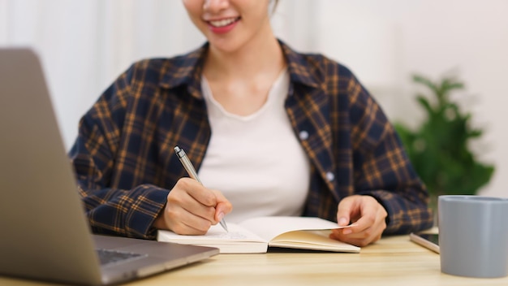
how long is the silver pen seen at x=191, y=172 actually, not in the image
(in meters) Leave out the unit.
0.134

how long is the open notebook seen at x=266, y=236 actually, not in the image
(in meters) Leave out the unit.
0.268

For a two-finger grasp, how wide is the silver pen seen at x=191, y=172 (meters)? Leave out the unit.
0.009

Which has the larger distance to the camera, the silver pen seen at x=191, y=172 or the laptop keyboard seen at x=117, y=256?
silver pen

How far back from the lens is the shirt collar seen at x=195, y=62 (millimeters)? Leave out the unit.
1766

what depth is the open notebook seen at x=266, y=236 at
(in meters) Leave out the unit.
1.374

